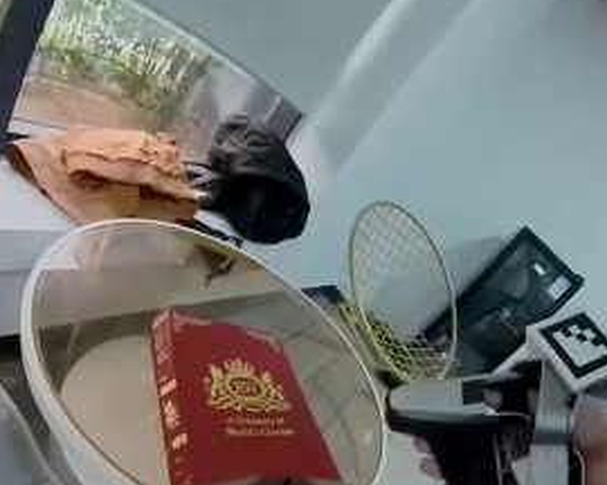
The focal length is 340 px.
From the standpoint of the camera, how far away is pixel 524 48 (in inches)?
68.99

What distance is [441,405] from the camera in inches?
8.75

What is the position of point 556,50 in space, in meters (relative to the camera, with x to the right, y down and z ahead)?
(1.446, -1.183, 1.686)

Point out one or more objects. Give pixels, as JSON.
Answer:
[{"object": "book", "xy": [239, 407]}]

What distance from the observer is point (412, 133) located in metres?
1.49

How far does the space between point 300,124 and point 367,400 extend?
3.249 ft

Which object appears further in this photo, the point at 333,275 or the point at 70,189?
the point at 333,275

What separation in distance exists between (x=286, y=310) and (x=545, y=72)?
2061mm

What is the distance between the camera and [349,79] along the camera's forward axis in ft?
3.90

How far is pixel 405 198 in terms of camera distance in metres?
2.00

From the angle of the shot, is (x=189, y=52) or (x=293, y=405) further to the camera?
(x=189, y=52)

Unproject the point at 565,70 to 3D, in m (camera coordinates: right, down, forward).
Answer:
(1.479, -1.054, 1.669)

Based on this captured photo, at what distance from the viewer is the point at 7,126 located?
1.799ft

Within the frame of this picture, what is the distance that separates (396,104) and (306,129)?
1.066 feet

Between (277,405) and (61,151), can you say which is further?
(61,151)

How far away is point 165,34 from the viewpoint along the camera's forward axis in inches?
36.24

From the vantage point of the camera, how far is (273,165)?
0.89m

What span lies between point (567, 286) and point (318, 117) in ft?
4.33
